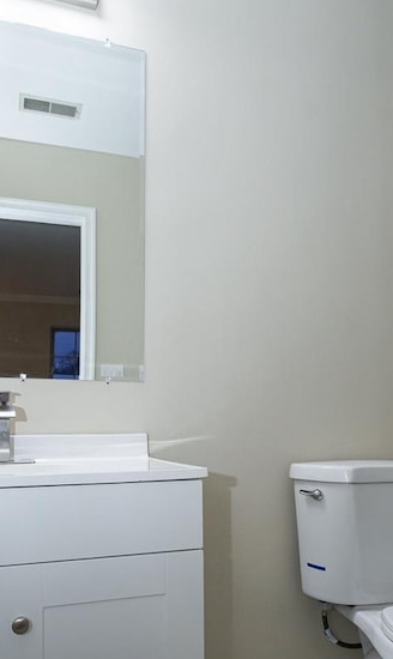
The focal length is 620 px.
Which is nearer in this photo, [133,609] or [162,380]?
[133,609]

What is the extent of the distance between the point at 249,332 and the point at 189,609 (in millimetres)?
821

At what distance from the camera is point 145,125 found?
1709 mm

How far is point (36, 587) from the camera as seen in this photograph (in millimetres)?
1036

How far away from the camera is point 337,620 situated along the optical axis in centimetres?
173

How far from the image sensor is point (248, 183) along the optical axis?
181 cm

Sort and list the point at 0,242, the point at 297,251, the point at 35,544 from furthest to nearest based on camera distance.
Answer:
1. the point at 297,251
2. the point at 0,242
3. the point at 35,544

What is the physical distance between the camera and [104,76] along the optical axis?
169cm

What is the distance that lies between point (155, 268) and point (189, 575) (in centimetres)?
82

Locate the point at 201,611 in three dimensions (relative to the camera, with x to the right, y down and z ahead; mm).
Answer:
(10, 546, 1139)

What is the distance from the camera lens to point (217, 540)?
1.63 m

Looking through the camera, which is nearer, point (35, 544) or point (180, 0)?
point (35, 544)

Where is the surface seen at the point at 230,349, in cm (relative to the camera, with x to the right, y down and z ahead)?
(9, 6, 172)

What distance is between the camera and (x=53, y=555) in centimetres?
105

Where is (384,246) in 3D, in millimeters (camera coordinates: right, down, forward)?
(582, -249, 1977)

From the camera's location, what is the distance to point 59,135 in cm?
163

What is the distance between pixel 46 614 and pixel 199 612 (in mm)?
300

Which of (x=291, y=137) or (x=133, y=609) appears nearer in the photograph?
(x=133, y=609)

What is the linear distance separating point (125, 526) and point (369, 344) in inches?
42.7

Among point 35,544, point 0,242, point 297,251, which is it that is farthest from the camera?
point 297,251

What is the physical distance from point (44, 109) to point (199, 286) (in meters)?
0.59

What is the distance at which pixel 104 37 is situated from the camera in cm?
171

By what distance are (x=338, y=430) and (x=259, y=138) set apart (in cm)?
88
